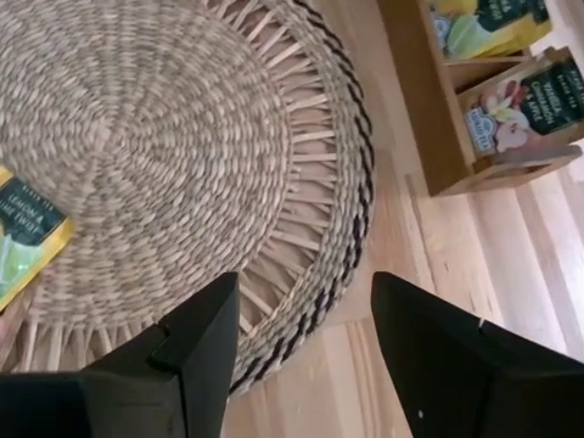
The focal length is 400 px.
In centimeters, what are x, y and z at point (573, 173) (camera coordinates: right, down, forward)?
(22.9, -3.7, 33.0)

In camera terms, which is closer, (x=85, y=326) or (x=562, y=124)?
(x=85, y=326)

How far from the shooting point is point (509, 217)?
0.308 metres

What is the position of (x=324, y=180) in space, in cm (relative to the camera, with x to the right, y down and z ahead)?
(2.3, -2.7, 28.4)

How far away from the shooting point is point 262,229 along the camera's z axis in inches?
10.42

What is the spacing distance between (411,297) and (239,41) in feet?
0.879

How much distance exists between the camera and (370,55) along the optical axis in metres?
0.323

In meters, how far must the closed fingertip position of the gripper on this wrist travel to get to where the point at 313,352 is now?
0.157

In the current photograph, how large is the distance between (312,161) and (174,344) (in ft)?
0.761

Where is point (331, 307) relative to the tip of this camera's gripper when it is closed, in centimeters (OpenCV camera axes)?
(2.0, 3.9, 15.1)

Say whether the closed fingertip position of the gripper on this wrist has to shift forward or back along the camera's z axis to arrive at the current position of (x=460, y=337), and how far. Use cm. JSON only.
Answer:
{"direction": "back", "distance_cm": 4.1}

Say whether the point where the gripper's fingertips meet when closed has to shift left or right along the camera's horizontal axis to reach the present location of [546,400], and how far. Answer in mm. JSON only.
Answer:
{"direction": "right", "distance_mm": 25}

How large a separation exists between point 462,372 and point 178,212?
0.218 metres

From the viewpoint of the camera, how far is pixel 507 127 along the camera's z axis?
0.282m

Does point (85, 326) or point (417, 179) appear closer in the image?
point (85, 326)

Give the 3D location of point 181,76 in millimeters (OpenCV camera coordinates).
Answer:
(-80, -103, 281)

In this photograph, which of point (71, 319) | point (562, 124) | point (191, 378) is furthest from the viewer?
point (562, 124)

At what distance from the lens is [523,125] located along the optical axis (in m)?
0.277

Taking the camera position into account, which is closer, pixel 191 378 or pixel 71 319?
pixel 191 378

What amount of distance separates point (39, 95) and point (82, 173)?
63 mm

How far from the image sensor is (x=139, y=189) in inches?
10.03

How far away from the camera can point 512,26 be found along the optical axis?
27.1 centimetres

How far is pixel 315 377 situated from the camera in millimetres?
248

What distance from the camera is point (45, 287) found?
0.751 feet

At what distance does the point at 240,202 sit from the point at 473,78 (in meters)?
0.196

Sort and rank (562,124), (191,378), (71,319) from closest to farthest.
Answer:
(191,378), (71,319), (562,124)

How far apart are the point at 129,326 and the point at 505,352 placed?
219 millimetres
